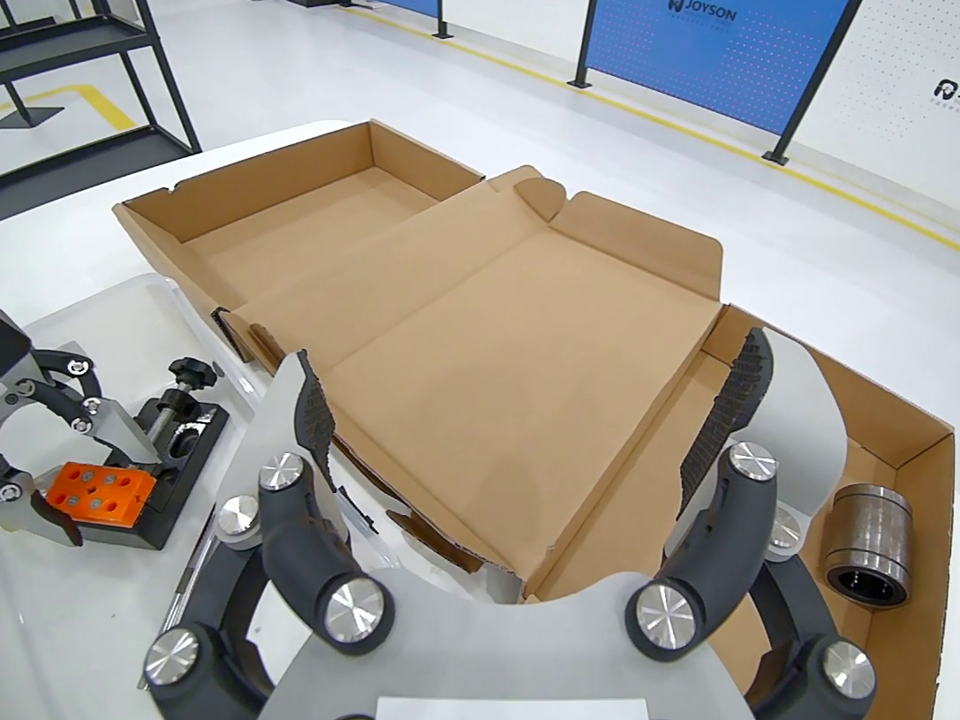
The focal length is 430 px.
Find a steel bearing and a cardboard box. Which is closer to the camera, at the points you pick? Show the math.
Steel bearing: pixel (872, 543), depth: about 27.2 cm
Cardboard box: pixel (605, 240), depth: about 44.3 cm
Comparison: 27.2 < 44.3
Closer to the camera: steel bearing
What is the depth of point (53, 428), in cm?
32.2
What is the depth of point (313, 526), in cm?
7.4
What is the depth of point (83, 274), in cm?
43.8
